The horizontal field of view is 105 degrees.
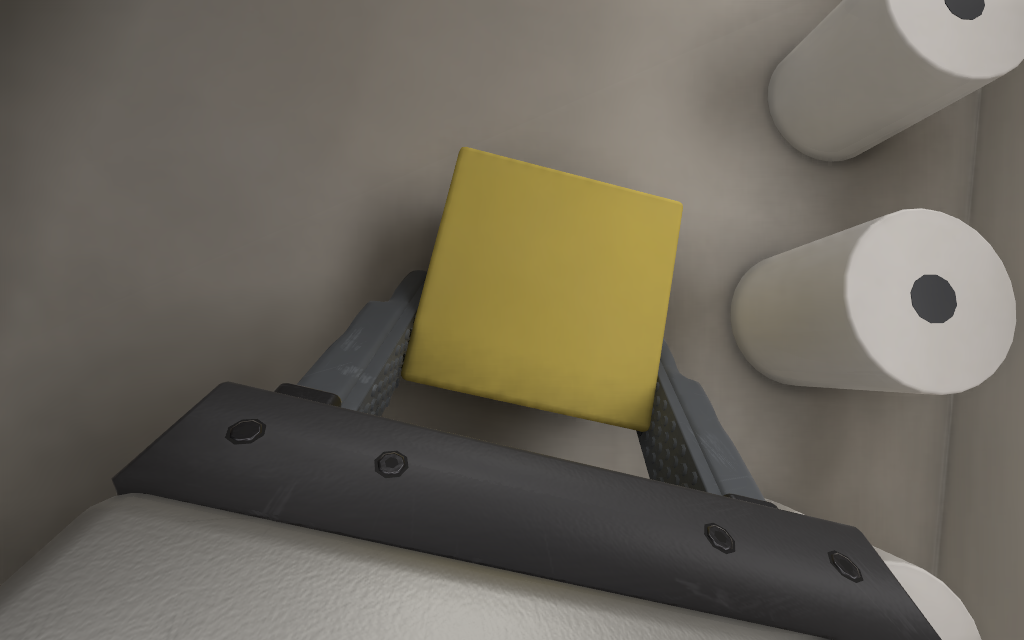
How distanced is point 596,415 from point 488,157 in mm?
86

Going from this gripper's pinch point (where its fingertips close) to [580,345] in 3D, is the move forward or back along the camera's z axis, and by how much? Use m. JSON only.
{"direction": "back", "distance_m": 0.034}

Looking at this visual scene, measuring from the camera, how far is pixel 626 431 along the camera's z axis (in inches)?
6.67

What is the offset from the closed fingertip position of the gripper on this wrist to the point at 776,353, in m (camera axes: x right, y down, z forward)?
(0.097, 0.012, 0.005)

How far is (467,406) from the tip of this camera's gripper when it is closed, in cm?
4.5

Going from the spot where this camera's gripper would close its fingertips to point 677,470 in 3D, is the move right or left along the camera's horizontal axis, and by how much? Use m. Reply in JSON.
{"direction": "right", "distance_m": 0.034}

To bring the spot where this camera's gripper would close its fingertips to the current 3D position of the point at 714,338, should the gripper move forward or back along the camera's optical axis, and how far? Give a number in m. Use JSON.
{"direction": "forward", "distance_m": 0.025}

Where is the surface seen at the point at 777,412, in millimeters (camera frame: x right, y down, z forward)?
(118, 41, 176)

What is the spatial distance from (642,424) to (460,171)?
94 mm

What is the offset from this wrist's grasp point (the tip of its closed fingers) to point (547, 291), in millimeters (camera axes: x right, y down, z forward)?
(3, -10, -32)

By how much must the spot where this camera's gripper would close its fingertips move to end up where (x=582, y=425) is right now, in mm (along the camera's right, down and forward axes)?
(22, 44, 15)

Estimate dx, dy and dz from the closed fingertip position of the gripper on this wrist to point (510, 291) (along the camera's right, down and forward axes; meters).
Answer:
(-0.008, -0.010, -0.034)

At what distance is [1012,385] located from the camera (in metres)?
0.165

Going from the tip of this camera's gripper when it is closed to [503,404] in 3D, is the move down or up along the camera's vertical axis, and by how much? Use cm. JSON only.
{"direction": "down", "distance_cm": 3.4}

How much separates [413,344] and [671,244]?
0.086 meters

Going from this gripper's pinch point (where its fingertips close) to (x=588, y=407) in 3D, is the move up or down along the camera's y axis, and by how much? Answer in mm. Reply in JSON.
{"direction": "down", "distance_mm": 25}

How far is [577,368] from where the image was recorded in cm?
11.7

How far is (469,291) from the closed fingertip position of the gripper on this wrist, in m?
0.041

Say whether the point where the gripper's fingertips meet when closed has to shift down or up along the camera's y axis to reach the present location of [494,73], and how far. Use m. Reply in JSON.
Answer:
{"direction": "up", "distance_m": 0.114}

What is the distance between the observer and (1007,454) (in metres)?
0.161
